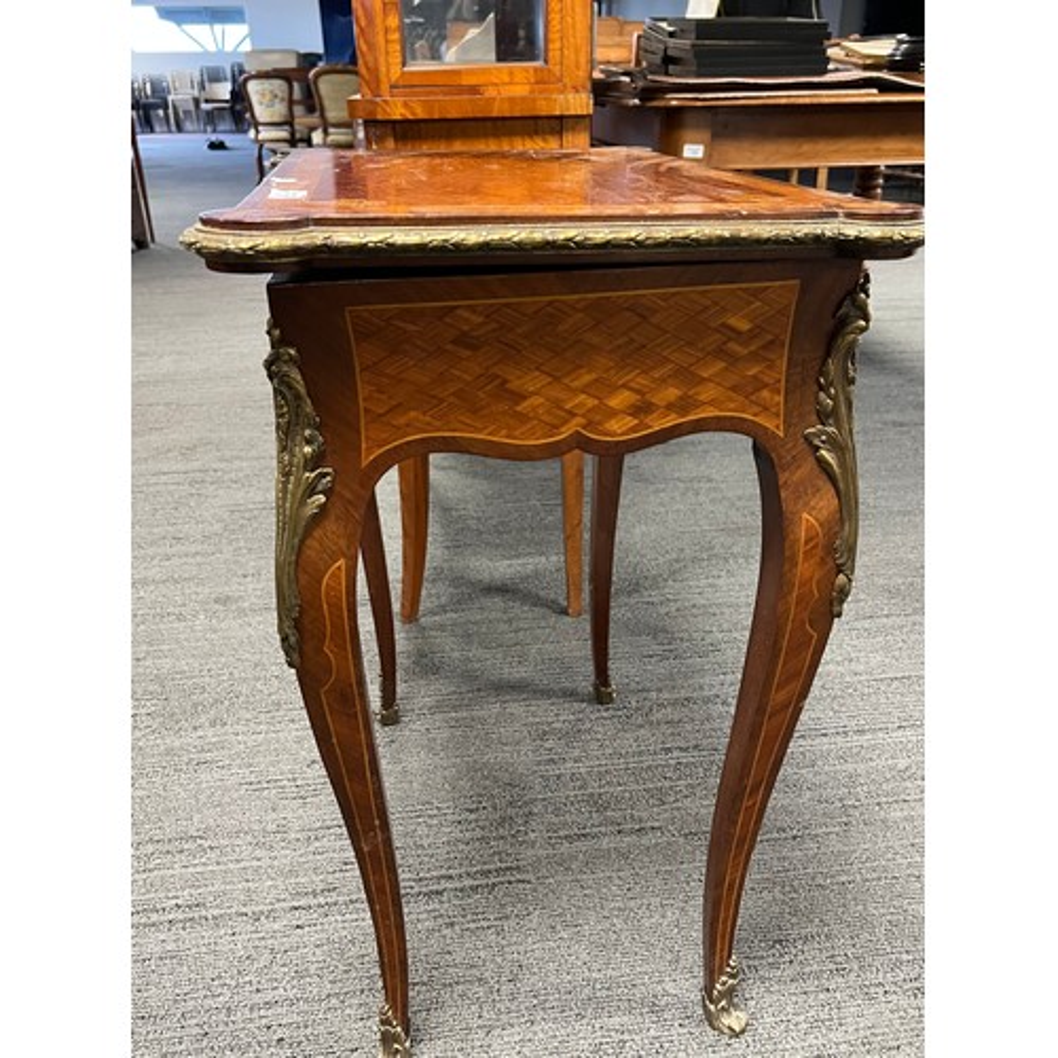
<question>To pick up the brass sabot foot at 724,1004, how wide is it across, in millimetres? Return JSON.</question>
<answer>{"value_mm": 35}</answer>
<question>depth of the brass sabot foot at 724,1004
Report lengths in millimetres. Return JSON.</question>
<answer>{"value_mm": 1254}</answer>
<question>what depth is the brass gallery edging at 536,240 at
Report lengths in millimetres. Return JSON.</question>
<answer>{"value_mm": 939}</answer>
